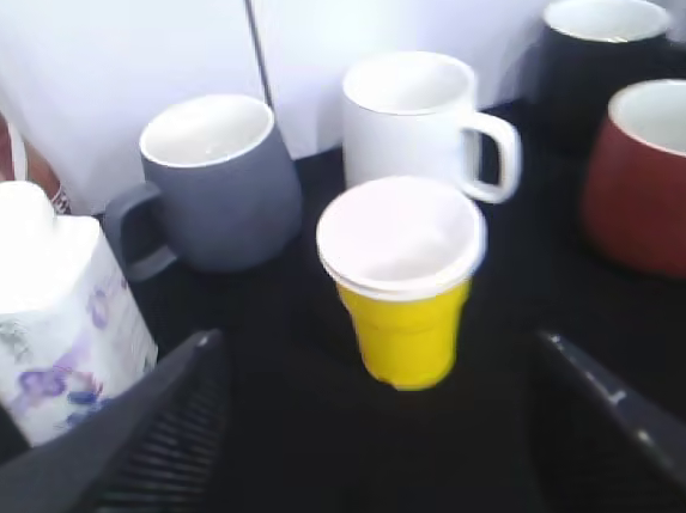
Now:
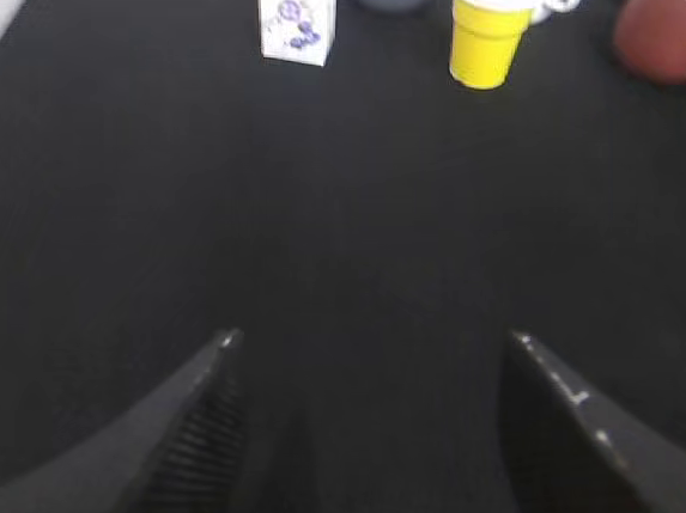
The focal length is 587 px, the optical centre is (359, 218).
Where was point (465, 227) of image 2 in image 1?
out of view
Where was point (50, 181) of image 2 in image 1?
out of view
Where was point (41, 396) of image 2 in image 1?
out of view
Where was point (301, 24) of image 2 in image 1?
[72, 395]
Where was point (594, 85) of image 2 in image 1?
[600, 325]
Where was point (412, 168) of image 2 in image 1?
out of view
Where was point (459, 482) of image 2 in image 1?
out of view
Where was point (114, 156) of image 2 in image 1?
out of view
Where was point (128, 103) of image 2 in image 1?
out of view
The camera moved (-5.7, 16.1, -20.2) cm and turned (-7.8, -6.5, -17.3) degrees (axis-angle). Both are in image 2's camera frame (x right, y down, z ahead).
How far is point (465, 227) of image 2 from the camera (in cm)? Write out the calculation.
Same point in image 1: out of view, so can't triangulate
Estimated depth ≈ 37.3 cm
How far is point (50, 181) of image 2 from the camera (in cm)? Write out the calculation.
Same point in image 1: out of view, so can't triangulate
Estimated depth ≈ 38.2 cm
